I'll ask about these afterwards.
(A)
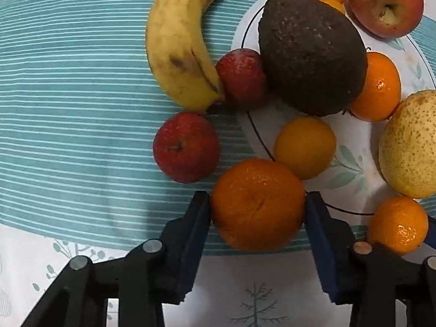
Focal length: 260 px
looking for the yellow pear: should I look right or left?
right
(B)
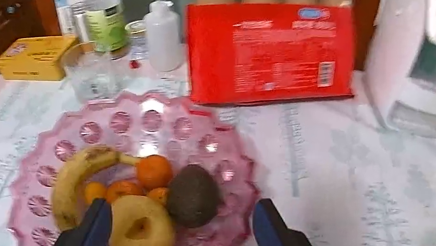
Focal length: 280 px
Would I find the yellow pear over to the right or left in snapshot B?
left
